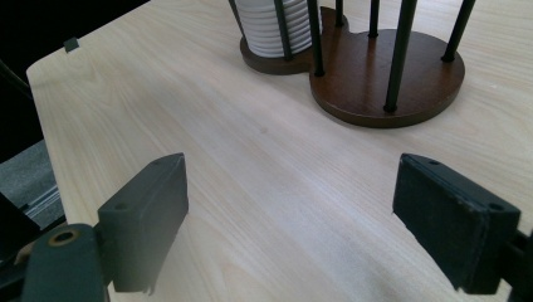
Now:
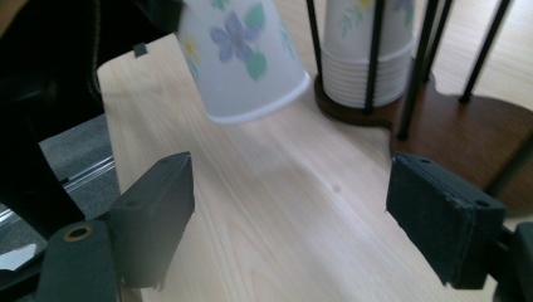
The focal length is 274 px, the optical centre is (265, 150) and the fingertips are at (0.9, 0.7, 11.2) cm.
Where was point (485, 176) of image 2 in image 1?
[393, 97]
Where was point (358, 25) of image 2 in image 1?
out of view
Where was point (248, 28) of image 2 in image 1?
out of view
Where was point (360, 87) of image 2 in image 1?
[275, 34]
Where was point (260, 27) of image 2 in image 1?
out of view
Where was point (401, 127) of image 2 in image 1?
[316, 64]
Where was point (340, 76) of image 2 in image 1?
[254, 26]
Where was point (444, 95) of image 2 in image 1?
[355, 33]
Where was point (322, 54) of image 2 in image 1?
[238, 11]
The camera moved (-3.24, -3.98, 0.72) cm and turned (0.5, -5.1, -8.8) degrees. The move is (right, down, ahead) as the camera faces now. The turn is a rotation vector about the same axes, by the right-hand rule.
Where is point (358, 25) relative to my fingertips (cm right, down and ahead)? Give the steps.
In image 1: out of view, so can't triangulate
Estimated depth ≈ 18.7 cm
Right of the camera = (x − centre x) × depth / focal length = (358 − 265) × 18.7 / 274 = 6.3 cm
Down from the camera = (y − centre y) × depth / focal length = (25 − 150) × 18.7 / 274 = -8.5 cm
From the fingertips = (right, down, depth) − fingertips = (6.3, -8.5, 18.7) − (0.9, 0.7, 11.2) = (5.4, -9.2, 7.5) cm
Would the fingertips close on that exact spot? no
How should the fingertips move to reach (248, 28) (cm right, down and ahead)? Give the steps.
In image 1: out of view, so can't triangulate
Estimated depth ≈ 13.0 cm
Right of the camera = (x − centre x) × depth / focal length = (248 − 265) × 13.0 / 274 = -0.8 cm
Down from the camera = (y − centre y) × depth / focal length = (28 − 150) × 13.0 / 274 = -5.8 cm
From the fingertips = (right, down, depth) − fingertips = (-0.8, -5.8, 13.0) − (0.9, 0.7, 11.2) = (-1.7, -6.5, 1.8) cm
Would the fingertips close on that exact spot? no
